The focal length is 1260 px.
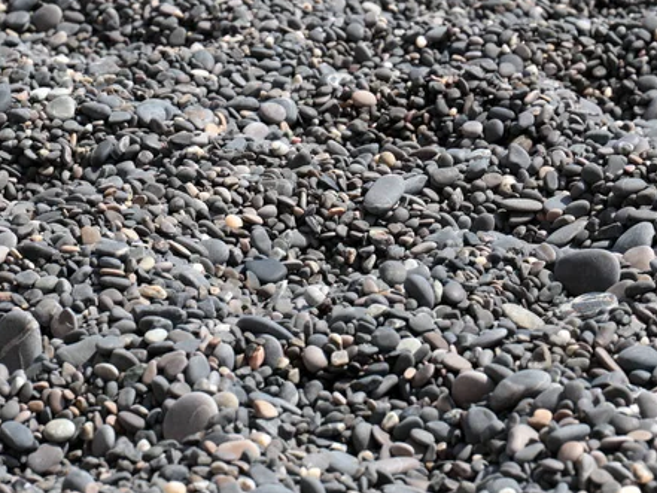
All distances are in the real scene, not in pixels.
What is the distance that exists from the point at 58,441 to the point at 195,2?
1.65 m

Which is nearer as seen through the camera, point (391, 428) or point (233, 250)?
point (391, 428)

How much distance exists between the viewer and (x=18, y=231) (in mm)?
2626

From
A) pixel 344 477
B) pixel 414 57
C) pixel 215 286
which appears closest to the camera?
pixel 344 477

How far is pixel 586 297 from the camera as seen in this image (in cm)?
249

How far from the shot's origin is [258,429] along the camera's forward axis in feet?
7.29

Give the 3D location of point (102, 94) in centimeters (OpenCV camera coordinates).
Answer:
(-56, -38, 312)

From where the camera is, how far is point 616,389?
2189 millimetres

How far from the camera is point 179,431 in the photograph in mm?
2214

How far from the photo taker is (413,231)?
2763mm

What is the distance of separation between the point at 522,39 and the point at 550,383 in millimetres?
1439

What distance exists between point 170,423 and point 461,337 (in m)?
0.57

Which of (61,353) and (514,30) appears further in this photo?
(514,30)

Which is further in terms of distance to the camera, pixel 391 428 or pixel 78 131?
pixel 78 131

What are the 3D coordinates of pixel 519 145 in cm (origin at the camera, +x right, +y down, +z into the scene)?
(46, -24, 301)

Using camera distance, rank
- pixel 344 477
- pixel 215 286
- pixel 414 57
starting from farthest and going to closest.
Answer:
1. pixel 414 57
2. pixel 215 286
3. pixel 344 477

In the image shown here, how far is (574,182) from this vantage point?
289 centimetres

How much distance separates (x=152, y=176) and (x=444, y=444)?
1011 mm

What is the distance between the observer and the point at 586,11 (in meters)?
3.67

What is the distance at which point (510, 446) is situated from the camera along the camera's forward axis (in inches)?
83.6

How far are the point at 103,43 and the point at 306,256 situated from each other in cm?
116

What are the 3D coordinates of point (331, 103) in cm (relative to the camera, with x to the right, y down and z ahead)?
(1, -36, 314)

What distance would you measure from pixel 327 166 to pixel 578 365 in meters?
0.90
